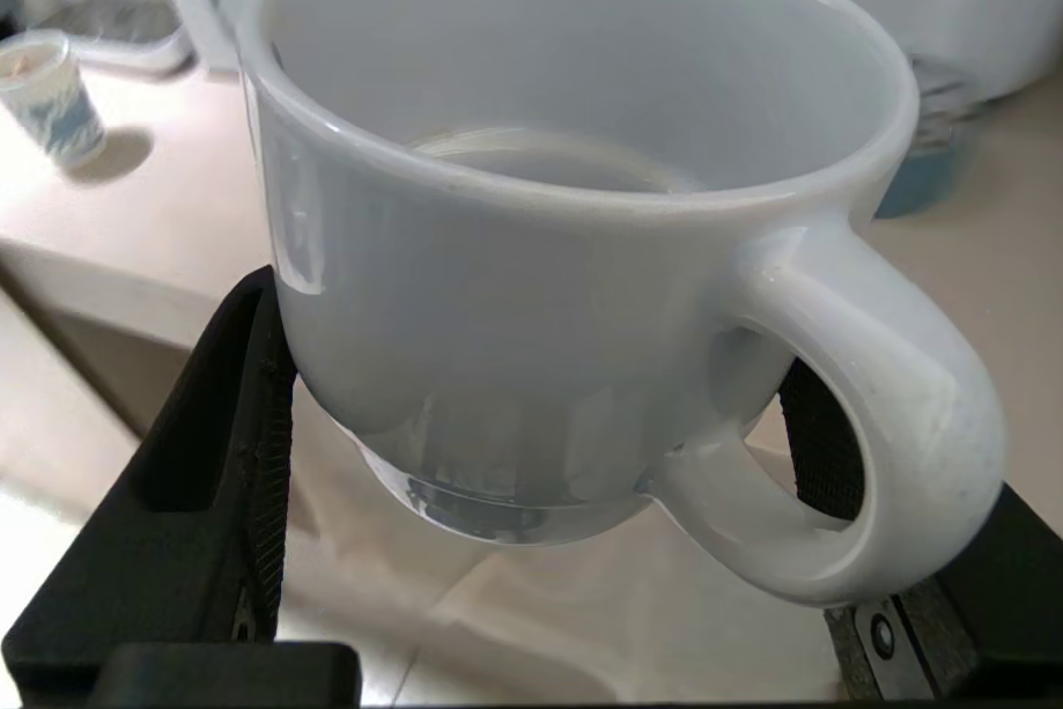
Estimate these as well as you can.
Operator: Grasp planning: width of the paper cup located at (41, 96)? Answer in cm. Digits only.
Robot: 7
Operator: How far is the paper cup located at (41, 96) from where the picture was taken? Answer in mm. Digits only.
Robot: 596
